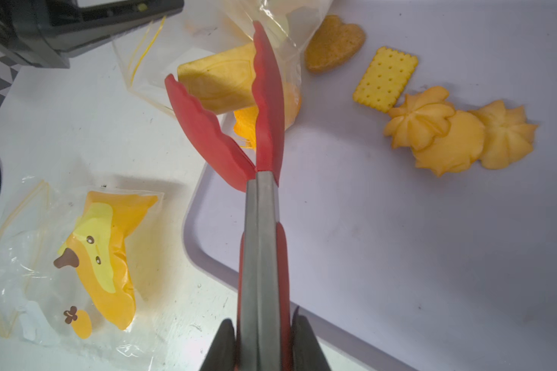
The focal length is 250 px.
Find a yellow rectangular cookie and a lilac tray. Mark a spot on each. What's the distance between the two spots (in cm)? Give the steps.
Yellow rectangular cookie: at (386, 78), depth ~ 20.2 cm
Lilac tray: at (441, 274), depth ~ 16.7 cm
Difference in the image plane ~ 13.5 cm
Depth difference = 20.2 - 16.7 = 3.5 cm
Total distance = sqrt(difference in the image plane**2 + depth difference**2) = sqrt(13.5**2 + 3.5**2) = 13.9 cm
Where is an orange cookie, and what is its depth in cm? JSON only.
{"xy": [337, 40], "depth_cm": 22.2}
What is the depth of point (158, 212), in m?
0.263
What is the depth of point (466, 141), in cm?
16.0
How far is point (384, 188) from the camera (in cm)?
19.2
